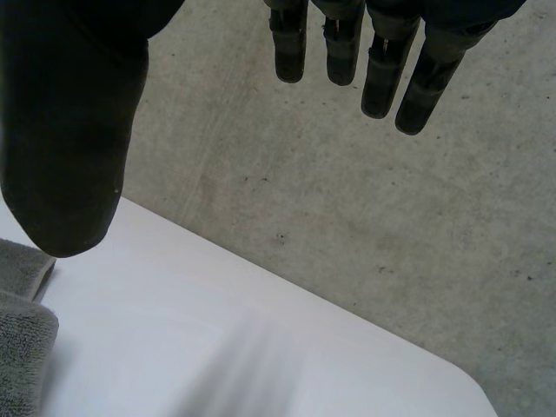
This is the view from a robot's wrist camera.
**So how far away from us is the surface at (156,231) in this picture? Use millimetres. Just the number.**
652

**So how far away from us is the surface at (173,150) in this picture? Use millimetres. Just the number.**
709

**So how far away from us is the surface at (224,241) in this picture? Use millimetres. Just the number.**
713

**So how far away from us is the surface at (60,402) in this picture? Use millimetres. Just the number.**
283

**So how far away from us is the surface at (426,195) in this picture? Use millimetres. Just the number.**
618

